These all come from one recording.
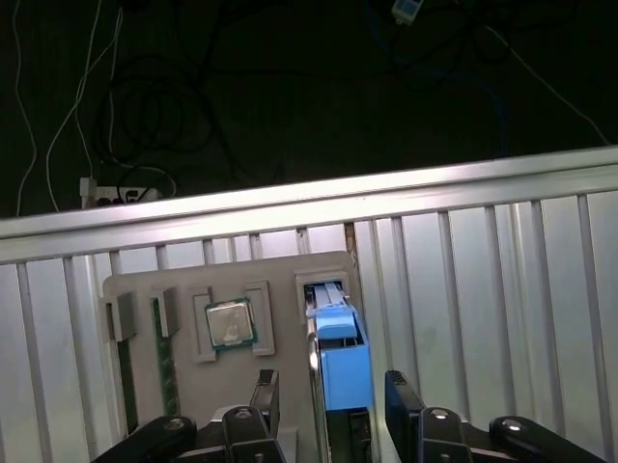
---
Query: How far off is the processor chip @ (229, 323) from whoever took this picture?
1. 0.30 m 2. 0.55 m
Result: 1. 0.30 m
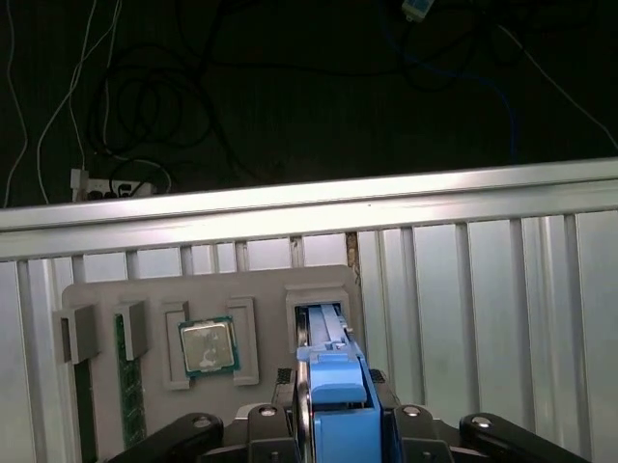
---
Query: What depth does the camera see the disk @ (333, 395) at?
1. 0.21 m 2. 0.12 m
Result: 2. 0.12 m
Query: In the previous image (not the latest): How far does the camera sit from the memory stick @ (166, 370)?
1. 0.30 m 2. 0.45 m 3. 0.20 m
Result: 1. 0.30 m
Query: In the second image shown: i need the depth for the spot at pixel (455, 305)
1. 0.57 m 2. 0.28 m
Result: 2. 0.28 m
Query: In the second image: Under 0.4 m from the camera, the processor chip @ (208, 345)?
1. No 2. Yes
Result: 2. Yes
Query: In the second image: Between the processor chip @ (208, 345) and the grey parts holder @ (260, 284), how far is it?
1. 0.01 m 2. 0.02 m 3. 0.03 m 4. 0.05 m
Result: 4. 0.05 m
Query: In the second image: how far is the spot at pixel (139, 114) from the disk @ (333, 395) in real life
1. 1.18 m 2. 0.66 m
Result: 1. 1.18 m
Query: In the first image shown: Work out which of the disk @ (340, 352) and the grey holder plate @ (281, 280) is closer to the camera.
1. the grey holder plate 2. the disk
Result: 2. the disk
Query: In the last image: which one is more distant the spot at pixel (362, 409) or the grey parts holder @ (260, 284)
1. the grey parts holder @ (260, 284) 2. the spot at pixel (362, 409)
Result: 1. the grey parts holder @ (260, 284)
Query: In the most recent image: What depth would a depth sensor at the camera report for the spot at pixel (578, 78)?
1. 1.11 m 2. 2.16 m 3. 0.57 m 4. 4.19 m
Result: 1. 1.11 m
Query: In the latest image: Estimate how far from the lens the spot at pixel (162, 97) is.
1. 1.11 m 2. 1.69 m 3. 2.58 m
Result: 1. 1.11 m
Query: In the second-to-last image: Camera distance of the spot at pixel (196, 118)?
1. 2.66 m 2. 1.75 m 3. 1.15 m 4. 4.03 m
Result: 3. 1.15 m
